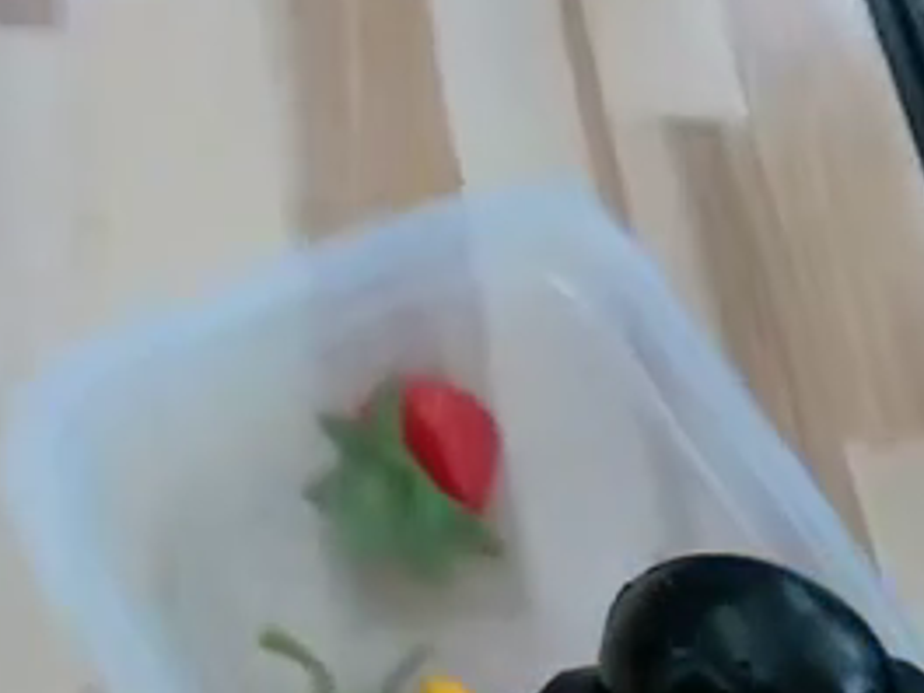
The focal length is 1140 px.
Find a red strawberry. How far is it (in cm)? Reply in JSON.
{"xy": [449, 418], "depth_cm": 25.1}
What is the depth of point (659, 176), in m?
0.306
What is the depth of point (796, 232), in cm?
31.3
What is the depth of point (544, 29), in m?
0.314
